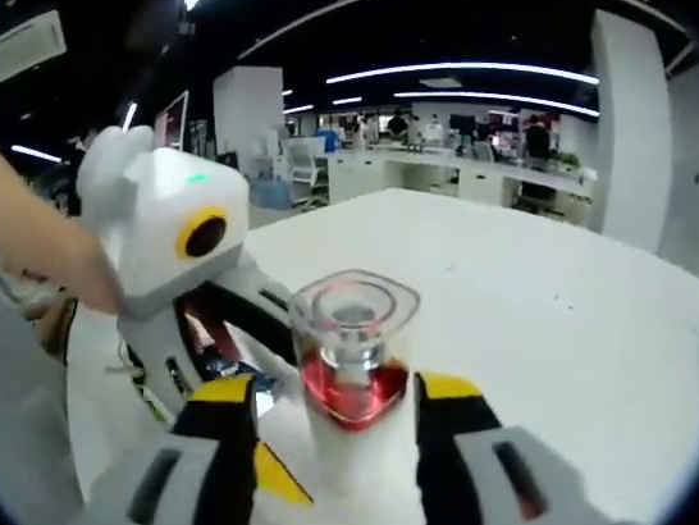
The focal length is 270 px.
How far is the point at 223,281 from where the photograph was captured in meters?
0.140

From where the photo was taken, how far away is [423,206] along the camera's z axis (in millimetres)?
834

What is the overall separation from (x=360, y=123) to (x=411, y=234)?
4690mm

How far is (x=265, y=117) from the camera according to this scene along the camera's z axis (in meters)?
4.122

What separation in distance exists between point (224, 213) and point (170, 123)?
0.655 meters

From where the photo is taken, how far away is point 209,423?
0.066 m

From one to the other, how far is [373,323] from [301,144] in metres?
3.618

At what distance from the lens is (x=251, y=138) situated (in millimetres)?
4084

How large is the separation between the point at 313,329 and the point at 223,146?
193.20 inches

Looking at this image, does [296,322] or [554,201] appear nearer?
[296,322]

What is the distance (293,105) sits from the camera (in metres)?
4.897

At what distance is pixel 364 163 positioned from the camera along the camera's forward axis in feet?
8.663

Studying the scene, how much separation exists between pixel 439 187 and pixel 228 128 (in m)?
3.690

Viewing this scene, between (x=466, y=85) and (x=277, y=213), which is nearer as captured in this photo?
(x=277, y=213)

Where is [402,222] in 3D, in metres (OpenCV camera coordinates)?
(0.139, -0.105, 0.688)

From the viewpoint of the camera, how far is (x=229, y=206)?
0.108m

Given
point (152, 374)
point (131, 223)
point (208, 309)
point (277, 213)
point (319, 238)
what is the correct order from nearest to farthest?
point (131, 223) → point (152, 374) → point (208, 309) → point (319, 238) → point (277, 213)

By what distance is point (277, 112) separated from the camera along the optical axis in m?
4.239

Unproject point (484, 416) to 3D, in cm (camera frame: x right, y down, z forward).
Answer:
(4.6, 5.2, 7.1)

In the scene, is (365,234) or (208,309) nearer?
(208,309)

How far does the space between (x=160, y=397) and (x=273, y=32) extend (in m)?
4.257

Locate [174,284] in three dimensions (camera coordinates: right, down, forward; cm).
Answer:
(-8.1, 1.1, 10.5)

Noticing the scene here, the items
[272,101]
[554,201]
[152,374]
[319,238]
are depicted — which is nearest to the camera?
[152,374]
